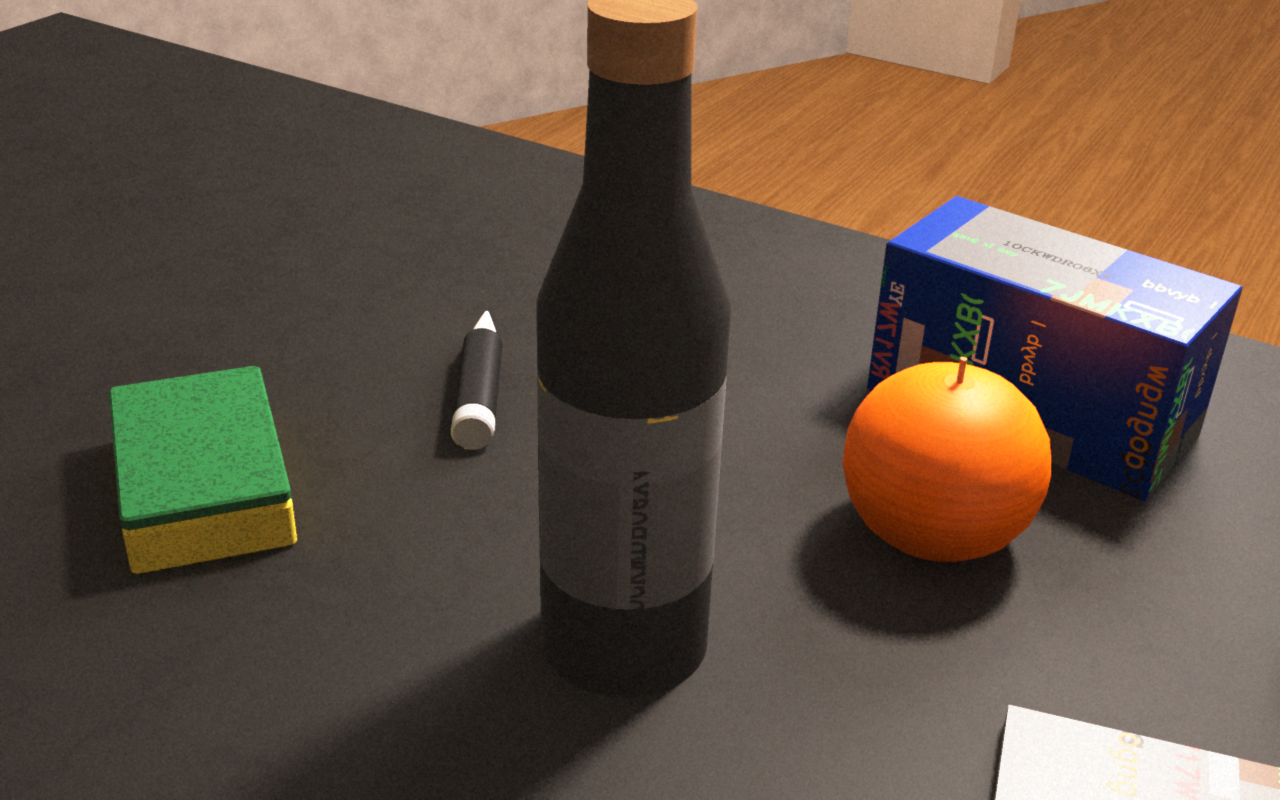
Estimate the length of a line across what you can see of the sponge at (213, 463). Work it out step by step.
True span ≈ 6.1 cm
Opposite edges: (117, 482), (280, 451)
Span in pixels = √((280 − 117)² + (482 − 451)²) = 166 px
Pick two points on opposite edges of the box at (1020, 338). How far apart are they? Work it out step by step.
True span ≈ 14.6 cm
Opposite edges: (879, 294), (1209, 398)
Span in pixels = √((1209 − 879)² + (398 − 294)²) = 346 px
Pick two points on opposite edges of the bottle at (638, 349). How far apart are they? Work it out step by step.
True span ≈ 5.8 cm
Opposite edges: (537, 349), (727, 349)
Span in pixels = 727 − 537 = 190 px
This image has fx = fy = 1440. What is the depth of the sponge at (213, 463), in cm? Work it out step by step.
Depth = focal length × true span ÷ span in pixels = 1440 × 6.1 ÷ 166 = 52.9 cm
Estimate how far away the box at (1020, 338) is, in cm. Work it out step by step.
Depth = focal length × true span ÷ span in pixels = 1440 × 14.6 ÷ 346 = 60.8 cm
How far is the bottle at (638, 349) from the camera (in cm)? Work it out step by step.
Depth = focal length × true span ÷ span in pixels = 1440 × 5.8 ÷ 190 = 44.0 cm
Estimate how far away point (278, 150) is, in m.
0.872
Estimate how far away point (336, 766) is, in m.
0.464
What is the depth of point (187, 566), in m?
0.545
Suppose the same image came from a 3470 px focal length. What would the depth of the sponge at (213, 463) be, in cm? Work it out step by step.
Depth = focal length × true span ÷ span in pixels = 3470 × 6.1 ÷ 166 = 127.5 cm
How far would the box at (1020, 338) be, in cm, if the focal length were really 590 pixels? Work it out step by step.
Depth = focal length × true span ÷ span in pixels = 590 × 14.6 ÷ 346 = 24.9 cm
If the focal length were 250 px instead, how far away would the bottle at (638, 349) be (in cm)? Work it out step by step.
Depth = focal length × true span ÷ span in pixels = 250 × 5.8 ÷ 190 = 7.6 cm
